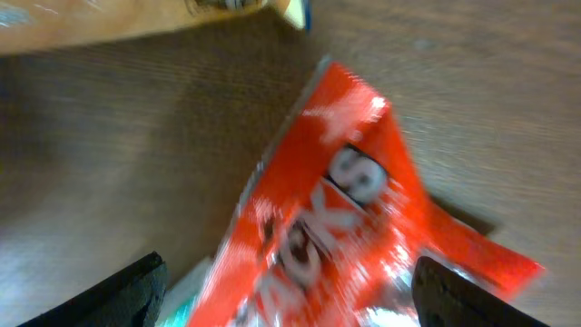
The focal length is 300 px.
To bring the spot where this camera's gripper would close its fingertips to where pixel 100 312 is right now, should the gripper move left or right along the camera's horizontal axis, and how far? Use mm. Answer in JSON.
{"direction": "left", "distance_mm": 41}

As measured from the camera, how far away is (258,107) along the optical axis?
125 millimetres

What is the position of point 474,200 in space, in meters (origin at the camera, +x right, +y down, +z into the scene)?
(0.099, 0.020, 0.156)

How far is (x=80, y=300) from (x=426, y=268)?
0.089m

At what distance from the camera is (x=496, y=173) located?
153mm

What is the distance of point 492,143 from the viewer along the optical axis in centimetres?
14.8

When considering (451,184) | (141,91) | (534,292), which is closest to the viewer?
(141,91)

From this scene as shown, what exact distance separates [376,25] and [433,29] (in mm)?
27

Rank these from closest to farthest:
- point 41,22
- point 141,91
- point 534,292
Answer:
point 41,22 → point 141,91 → point 534,292

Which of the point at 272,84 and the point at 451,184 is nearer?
the point at 272,84

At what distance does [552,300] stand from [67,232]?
27.8 centimetres

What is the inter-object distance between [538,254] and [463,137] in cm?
9.8

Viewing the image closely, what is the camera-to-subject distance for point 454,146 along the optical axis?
0.145m

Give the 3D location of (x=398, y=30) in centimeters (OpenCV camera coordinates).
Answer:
(4.7, -5.6, 12.5)

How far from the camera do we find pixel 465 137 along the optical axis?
0.473 feet

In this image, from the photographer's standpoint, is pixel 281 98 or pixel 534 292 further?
pixel 534 292

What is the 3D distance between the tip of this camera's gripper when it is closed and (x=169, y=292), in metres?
0.081

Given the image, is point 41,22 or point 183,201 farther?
point 183,201

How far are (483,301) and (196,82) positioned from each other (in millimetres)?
115

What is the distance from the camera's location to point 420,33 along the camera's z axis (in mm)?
127

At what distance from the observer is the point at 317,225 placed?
105 mm

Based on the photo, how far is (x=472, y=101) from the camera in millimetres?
140

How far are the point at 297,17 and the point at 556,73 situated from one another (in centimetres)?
13.5

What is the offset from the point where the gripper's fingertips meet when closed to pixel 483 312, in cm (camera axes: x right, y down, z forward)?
(4.2, -0.3, -3.3)

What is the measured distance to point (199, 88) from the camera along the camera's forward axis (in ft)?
0.390

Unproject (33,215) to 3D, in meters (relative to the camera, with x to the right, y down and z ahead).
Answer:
(-0.107, 0.022, 0.123)

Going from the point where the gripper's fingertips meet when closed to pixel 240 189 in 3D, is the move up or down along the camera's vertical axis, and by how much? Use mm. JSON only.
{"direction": "up", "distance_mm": 23}
